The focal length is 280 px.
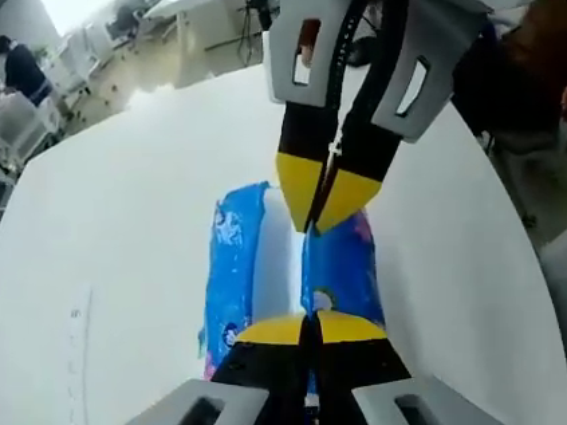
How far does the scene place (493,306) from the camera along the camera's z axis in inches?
8.25

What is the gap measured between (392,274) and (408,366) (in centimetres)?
9.4

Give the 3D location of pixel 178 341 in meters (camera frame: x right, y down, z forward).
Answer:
(-0.115, 0.142, 0.273)

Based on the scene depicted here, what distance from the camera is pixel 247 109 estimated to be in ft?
1.47

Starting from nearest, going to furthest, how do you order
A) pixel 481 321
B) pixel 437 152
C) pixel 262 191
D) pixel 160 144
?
pixel 262 191, pixel 481 321, pixel 437 152, pixel 160 144

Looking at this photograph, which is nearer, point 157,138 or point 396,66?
point 396,66

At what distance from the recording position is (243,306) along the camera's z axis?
0.13 m

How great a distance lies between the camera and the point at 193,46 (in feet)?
7.04

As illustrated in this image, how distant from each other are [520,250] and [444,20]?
275 mm

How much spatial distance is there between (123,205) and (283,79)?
15.67 inches

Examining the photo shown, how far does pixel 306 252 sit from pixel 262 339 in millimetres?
61

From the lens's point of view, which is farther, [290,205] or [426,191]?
[426,191]

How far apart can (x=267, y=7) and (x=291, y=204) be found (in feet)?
2.38

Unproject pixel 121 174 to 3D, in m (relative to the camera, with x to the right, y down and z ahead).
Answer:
(-0.293, -0.061, 0.448)

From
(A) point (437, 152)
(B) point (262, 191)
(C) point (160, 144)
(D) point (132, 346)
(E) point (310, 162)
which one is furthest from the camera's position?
(C) point (160, 144)

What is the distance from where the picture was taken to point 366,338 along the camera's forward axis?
85mm

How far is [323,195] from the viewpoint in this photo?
5.12 inches

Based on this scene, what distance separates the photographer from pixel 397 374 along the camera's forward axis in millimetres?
63

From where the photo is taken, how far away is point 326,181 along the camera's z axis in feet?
0.42

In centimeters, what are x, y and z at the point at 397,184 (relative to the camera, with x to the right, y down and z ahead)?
(13.1, -3.1, 30.7)

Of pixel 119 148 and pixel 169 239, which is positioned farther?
pixel 119 148

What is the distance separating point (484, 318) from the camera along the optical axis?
0.21 meters

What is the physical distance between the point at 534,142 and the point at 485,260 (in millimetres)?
627
